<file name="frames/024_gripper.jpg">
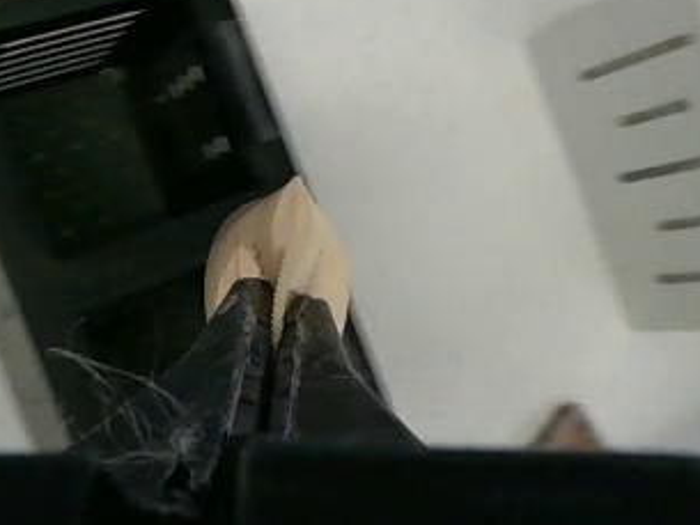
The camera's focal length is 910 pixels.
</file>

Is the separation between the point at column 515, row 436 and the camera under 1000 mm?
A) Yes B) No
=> A
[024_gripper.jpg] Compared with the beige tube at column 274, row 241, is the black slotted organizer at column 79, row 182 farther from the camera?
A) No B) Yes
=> B
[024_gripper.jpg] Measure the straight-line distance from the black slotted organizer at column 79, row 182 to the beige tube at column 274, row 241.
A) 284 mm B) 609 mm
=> A
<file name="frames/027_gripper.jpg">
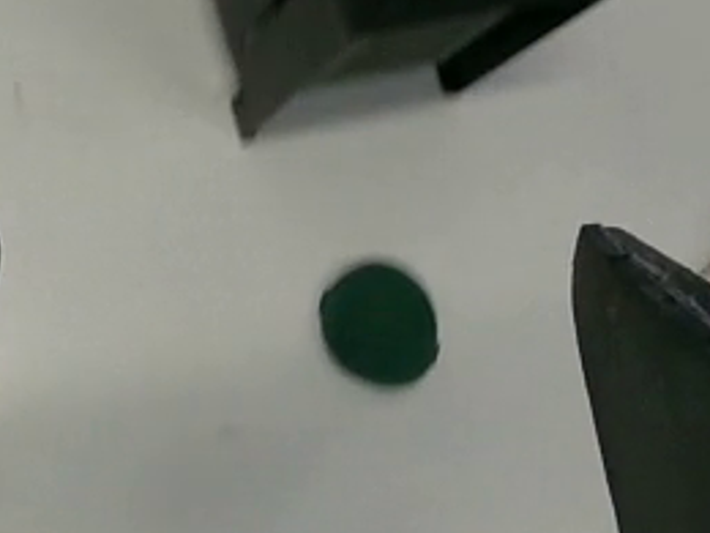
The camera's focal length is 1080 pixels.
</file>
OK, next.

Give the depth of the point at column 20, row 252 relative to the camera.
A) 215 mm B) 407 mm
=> B
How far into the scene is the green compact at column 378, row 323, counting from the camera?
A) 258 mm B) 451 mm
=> B
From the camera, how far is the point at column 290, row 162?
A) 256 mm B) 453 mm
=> B
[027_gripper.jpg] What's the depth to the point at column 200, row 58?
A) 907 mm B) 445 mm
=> B
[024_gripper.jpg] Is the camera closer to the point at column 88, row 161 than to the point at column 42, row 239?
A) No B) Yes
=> A
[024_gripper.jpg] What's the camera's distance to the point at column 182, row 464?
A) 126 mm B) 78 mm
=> B
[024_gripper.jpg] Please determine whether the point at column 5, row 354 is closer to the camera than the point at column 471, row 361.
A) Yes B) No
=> A
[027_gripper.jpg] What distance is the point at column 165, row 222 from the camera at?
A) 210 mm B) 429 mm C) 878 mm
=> B
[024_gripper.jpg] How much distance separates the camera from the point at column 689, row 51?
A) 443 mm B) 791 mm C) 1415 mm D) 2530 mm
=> A
